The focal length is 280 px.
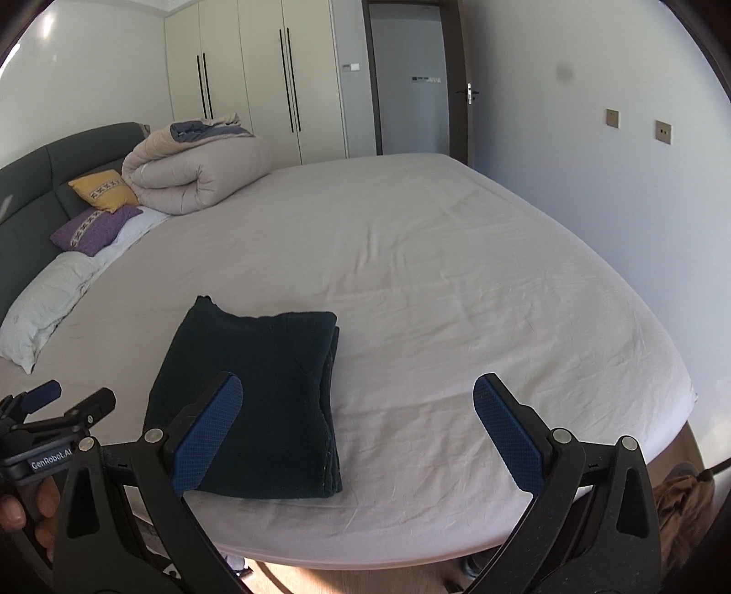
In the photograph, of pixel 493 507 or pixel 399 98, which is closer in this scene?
pixel 493 507

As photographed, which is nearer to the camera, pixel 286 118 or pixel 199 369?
pixel 199 369

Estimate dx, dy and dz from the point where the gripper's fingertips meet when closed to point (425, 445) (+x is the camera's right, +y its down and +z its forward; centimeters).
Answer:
(6.7, 10.7, 10.8)

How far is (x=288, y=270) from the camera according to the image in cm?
53.9

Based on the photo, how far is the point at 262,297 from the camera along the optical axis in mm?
475

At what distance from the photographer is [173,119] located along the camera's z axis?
6.358 feet

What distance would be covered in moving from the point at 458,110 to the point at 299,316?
2497 millimetres

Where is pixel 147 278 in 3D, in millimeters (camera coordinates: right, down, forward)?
(-550, -46, 605)

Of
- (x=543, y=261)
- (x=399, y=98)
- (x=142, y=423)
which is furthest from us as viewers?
(x=399, y=98)

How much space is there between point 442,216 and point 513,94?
167.4 cm

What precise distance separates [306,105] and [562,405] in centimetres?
270.7

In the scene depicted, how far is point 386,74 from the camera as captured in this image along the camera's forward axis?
9.292 ft

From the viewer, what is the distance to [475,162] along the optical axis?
224.3 cm

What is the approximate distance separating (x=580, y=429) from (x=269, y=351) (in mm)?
364

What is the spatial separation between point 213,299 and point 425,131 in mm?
3898

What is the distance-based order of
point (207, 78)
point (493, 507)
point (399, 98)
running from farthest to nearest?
point (399, 98) > point (207, 78) > point (493, 507)

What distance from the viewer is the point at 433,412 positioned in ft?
0.876

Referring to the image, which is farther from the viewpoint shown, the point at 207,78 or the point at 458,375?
the point at 207,78

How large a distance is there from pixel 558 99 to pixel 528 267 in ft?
4.861

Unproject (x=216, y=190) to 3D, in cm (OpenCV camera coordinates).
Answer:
(-58.8, -45.0, 104.6)

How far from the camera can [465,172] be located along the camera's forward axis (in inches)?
39.64

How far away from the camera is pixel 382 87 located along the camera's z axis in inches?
115.22

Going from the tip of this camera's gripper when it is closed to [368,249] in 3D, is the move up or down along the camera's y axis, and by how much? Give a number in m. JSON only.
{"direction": "up", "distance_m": 0.130}

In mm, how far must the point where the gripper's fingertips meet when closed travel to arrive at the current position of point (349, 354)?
223

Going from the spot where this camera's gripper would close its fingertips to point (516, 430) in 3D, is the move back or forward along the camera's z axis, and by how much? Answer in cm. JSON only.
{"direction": "back", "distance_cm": 5.5}

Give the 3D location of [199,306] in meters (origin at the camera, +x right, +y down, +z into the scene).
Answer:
(-0.244, 0.017, 0.398)

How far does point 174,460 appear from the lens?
0.058 meters
